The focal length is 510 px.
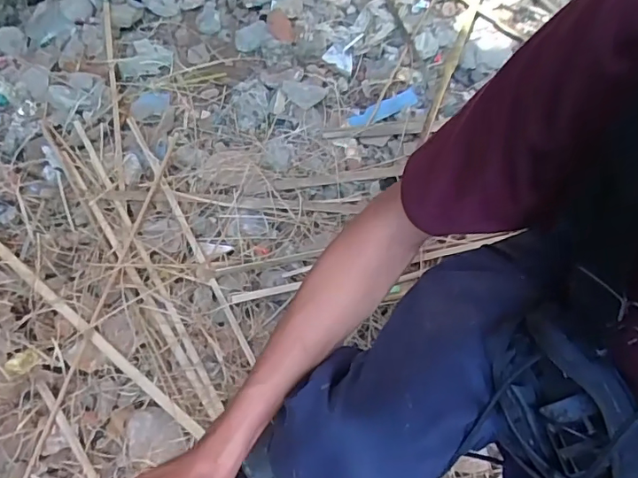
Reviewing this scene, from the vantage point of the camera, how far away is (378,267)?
1.586ft

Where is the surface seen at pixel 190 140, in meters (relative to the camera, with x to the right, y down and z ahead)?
(-0.288, -0.223, 1.151)

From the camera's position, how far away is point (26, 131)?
1.139 metres

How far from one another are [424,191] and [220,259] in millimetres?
671

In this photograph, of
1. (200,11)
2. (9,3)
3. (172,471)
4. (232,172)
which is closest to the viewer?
(172,471)

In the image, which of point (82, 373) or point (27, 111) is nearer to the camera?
point (82, 373)

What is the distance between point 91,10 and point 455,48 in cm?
94.9

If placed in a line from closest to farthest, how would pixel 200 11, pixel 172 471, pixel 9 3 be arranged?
pixel 172 471 < pixel 9 3 < pixel 200 11

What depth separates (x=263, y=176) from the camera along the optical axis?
112.6 centimetres

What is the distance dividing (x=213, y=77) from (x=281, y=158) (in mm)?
295

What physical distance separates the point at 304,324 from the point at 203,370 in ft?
1.719

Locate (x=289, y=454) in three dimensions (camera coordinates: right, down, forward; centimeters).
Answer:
(-2.3, 16.7, 39.4)

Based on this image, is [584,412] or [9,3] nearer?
[584,412]

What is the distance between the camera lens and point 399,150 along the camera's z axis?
1.184 metres

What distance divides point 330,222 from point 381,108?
34.6 centimetres

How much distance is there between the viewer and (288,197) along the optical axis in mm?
1106

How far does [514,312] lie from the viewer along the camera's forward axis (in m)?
0.482

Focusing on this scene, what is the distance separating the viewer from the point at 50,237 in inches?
39.47

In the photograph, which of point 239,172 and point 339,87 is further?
point 339,87

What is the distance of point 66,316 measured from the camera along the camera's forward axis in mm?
941

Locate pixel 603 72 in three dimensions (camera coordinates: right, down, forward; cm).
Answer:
(15.2, -8.9, 27.3)

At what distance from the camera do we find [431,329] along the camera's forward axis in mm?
508

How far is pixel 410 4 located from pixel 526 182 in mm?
1265
